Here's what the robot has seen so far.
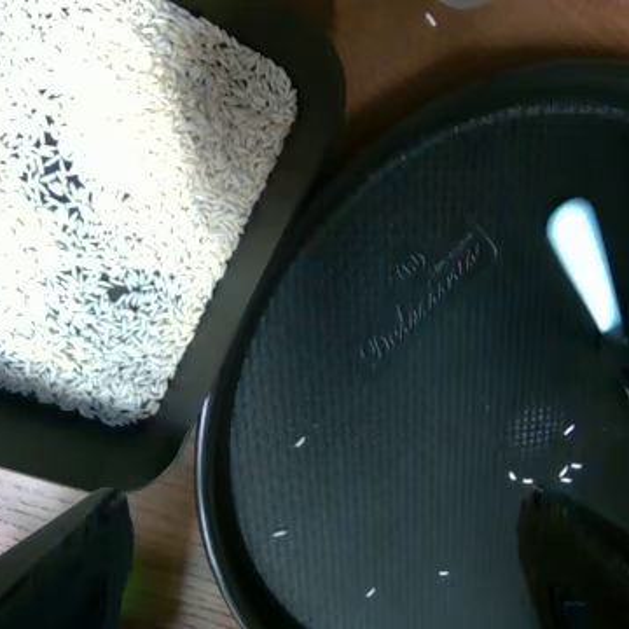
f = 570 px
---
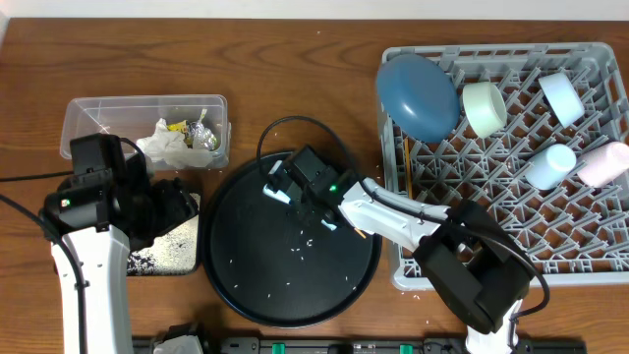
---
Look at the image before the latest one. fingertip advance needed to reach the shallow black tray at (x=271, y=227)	161 millimetres
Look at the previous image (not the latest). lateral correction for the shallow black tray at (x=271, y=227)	Left: 24 millimetres
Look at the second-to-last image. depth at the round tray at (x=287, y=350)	256 millimetres
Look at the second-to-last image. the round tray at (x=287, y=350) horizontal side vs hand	Left
